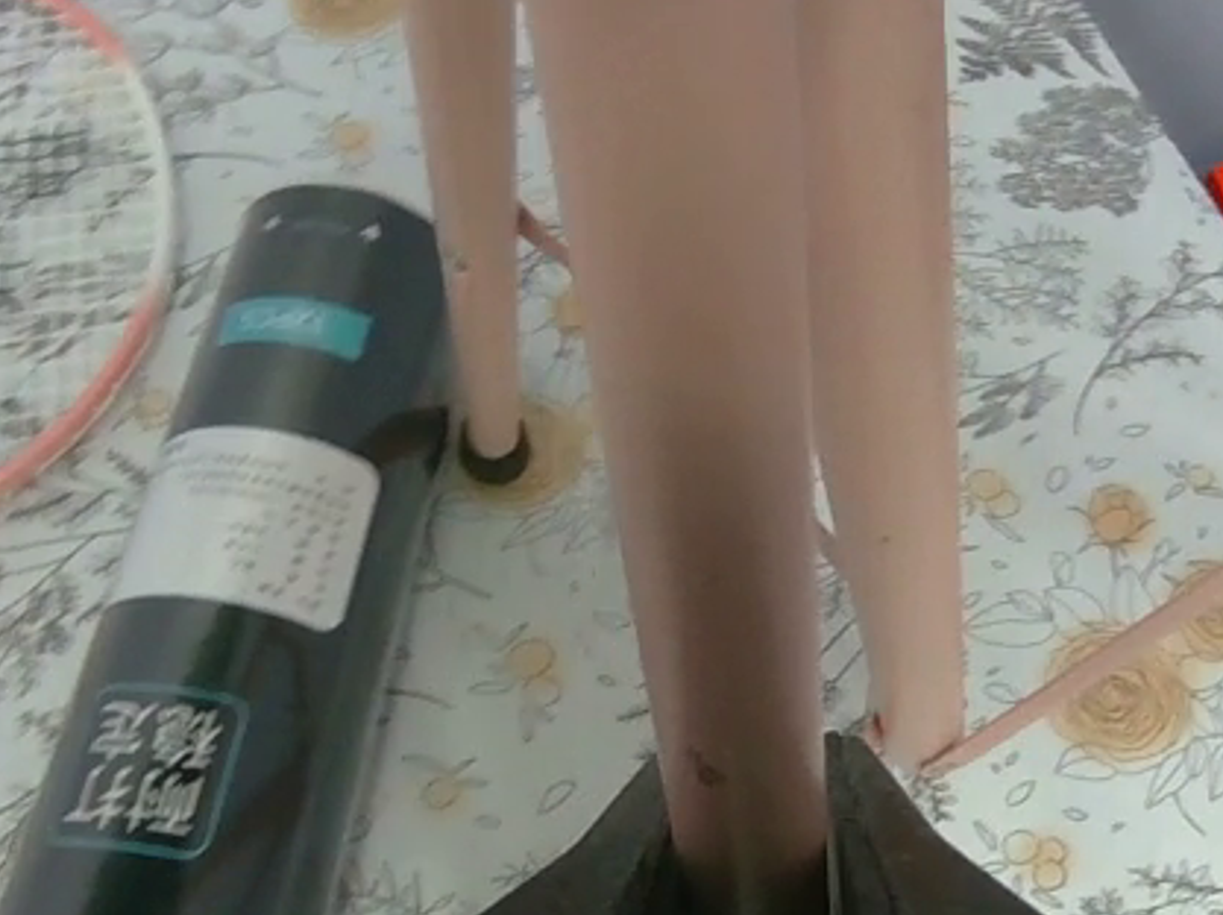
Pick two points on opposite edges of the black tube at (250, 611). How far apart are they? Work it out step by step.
Actual size: about 6.1 cm
Edge pixels: (121, 568), (391, 658)
Size in the image = sqrt((391 - 121)^2 + (658 - 568)^2) = 285 px
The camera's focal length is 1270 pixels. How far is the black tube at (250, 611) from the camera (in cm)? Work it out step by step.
Depth = focal length * actual size / size in the image = 1270 * 6.1 / 285 = 27.2 cm
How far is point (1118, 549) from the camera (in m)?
0.361
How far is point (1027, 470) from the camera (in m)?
0.371
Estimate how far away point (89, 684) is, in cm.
26.8
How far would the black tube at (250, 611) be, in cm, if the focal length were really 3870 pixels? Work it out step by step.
Depth = focal length * actual size / size in the image = 3870 * 6.1 / 285 = 82.8 cm
